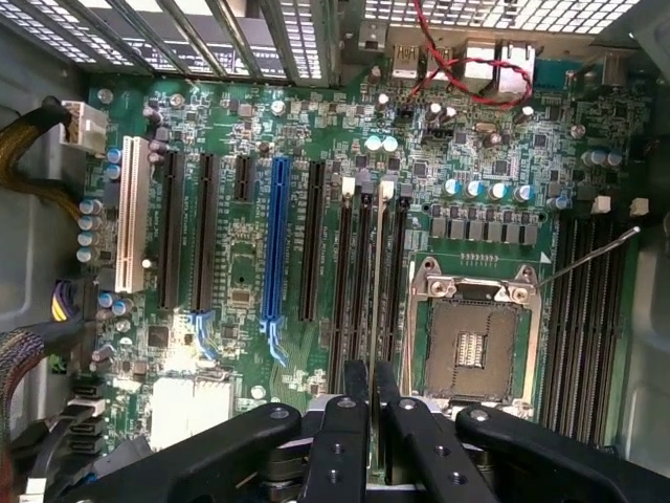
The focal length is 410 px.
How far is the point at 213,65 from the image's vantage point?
0.214 meters

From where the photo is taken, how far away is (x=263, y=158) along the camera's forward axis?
0.766 feet

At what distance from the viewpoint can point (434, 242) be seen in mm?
235

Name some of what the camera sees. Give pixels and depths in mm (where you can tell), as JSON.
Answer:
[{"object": "ram", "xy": [376, 304]}, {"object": "square metal processor socket", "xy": [477, 346], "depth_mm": 237}]

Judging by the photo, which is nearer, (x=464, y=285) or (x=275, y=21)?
(x=275, y=21)

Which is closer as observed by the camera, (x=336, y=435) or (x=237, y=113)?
(x=336, y=435)

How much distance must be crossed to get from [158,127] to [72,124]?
0.042 metres

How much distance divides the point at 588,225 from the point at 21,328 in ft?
0.930

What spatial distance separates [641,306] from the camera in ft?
0.764

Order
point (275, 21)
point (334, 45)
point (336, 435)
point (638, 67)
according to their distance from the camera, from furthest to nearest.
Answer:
point (638, 67) → point (334, 45) → point (275, 21) → point (336, 435)

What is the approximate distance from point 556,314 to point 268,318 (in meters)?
0.162

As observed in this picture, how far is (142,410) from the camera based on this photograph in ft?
0.794

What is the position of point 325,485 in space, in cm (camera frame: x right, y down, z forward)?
(-0.2, 4.1, 7.4)

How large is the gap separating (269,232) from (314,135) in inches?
2.37

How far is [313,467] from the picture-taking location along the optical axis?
0.079 metres

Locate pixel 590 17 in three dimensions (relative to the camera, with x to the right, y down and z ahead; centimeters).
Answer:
(11.3, -10.5, 17.9)

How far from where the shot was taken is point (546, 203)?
9.18 inches

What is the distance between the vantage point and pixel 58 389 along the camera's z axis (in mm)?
234
